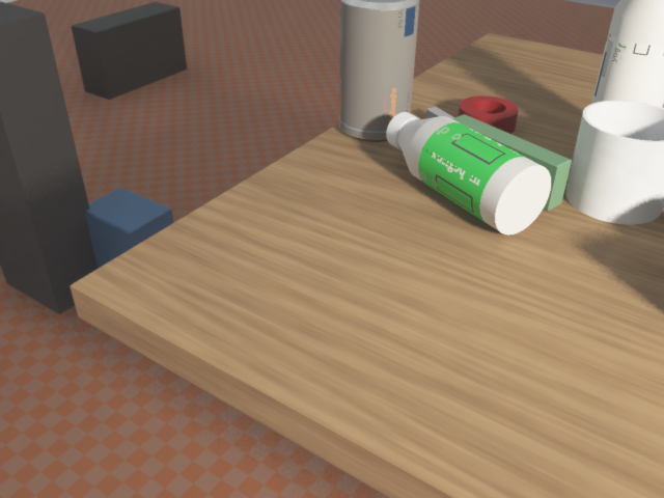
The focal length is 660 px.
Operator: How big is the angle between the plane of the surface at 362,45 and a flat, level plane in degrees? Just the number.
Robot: 90
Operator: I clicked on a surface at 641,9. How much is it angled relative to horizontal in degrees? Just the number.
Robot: 67
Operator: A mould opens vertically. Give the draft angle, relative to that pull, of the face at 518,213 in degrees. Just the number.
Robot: 0
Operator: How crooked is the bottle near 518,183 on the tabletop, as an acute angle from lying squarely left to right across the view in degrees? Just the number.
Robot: 57
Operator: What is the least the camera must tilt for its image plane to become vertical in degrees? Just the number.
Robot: 35
